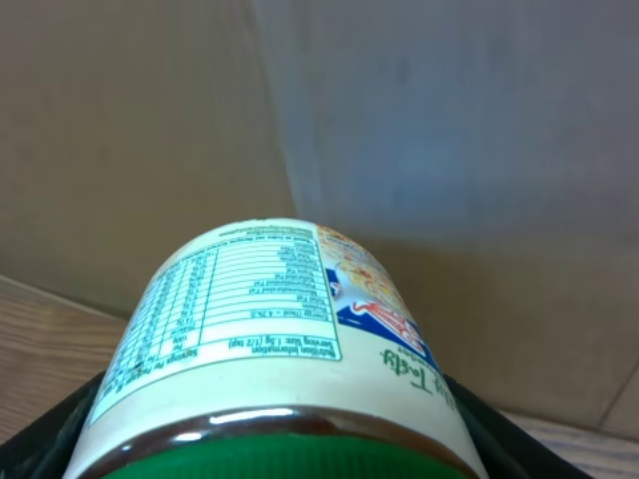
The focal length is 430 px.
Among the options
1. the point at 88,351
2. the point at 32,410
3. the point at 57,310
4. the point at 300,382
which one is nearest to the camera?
the point at 300,382

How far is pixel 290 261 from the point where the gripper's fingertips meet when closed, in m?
0.031

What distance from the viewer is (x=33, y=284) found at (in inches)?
14.82

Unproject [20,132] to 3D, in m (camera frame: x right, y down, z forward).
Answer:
(-0.165, -0.059, 0.224)

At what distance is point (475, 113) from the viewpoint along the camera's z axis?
0.442 feet

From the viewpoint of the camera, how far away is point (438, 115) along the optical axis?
139mm

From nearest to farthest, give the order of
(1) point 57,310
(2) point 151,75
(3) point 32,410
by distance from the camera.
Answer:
1. (2) point 151,75
2. (3) point 32,410
3. (1) point 57,310

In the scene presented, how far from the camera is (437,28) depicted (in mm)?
121

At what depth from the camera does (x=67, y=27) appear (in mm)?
163

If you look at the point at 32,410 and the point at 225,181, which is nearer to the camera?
the point at 225,181

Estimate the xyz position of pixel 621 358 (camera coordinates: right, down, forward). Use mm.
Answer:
(125, 50, 190)

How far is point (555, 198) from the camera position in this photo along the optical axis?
0.147m

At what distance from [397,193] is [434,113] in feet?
0.117

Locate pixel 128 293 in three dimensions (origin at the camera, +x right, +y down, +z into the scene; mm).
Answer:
(-145, 41, 317)

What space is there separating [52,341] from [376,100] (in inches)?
12.67

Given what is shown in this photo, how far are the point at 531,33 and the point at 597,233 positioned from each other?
73 mm

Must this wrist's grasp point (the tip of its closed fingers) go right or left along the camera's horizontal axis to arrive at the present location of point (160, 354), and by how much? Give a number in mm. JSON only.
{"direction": "left", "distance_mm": 18}

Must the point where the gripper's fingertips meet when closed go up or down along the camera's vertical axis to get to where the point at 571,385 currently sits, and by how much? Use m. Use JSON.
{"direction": "down", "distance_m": 0.034}

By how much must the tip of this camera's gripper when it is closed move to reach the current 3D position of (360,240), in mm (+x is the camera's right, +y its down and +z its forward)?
(26, -34, 96)

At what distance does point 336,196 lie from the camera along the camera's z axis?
17.7 cm

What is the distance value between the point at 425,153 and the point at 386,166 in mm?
15

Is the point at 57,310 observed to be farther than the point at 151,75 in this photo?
Yes

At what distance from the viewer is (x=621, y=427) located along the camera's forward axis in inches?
8.77

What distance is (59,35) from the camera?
6.61 inches

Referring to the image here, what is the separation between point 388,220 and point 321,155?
3.8 centimetres

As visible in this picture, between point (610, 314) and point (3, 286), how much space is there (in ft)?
1.524

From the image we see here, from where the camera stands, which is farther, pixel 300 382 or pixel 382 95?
pixel 382 95
